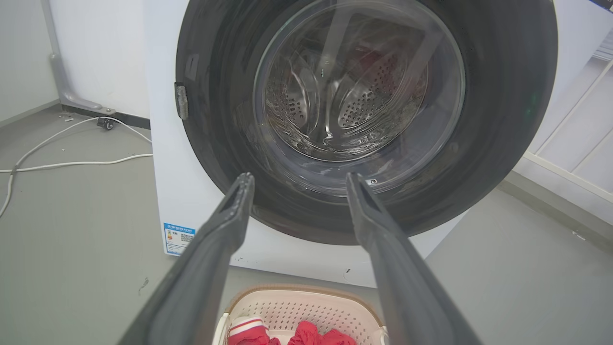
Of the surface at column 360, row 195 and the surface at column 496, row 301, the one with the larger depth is the surface at column 496, row 301.
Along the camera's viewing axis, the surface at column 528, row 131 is thirty-one centimetres out.
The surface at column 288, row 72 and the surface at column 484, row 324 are eighty-seven centimetres apart.
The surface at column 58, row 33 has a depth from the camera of eighty-five centimetres.
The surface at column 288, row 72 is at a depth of thirty-eight centimetres.
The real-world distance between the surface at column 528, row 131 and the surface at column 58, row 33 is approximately one hundred forty-four centimetres.
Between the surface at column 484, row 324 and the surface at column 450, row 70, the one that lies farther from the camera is the surface at column 484, row 324.
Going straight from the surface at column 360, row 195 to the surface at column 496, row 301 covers ninety-eight centimetres.
